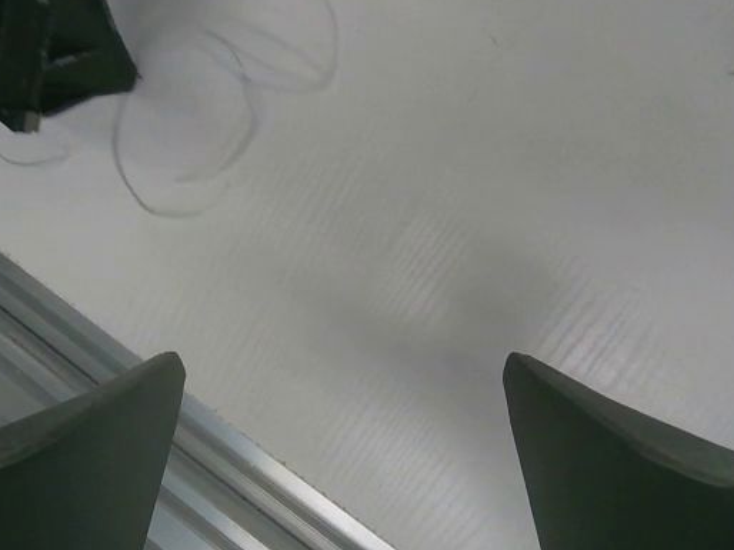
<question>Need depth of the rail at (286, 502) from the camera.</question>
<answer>27.2 cm</answer>
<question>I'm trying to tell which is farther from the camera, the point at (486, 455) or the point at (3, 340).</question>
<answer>The point at (3, 340)</answer>
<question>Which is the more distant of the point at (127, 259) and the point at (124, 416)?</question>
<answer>The point at (127, 259)</answer>
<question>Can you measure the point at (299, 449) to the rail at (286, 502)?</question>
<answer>2.8 cm</answer>
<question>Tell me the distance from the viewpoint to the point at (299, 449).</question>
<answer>27.2 cm</answer>
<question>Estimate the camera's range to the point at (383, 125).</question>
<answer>27.2 cm</answer>
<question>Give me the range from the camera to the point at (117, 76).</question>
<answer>26.7 cm</answer>
